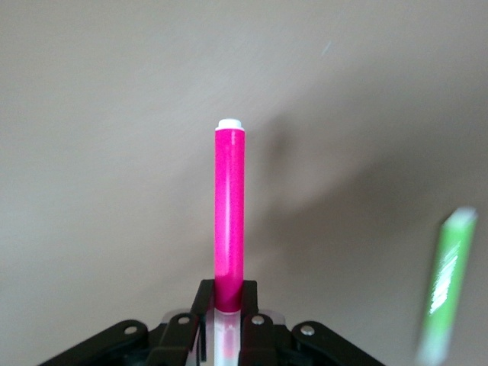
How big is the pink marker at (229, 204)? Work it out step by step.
Actual size ≈ 9.5 cm
Opposite edges: (228, 312), (230, 119)
Apparent size = √((230 - 228)² + (312 - 119)²) = 193 px
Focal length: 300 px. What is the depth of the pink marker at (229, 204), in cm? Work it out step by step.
Distance = focal length × actual size / apparent size = 300 × 9.5 / 193 = 14.8 cm
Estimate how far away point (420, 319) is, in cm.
24.0
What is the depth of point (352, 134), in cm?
20.8
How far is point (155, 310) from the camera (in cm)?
25.7
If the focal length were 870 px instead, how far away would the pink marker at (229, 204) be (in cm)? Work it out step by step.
Distance = focal length × actual size / apparent size = 870 × 9.5 / 193 = 42.8 cm
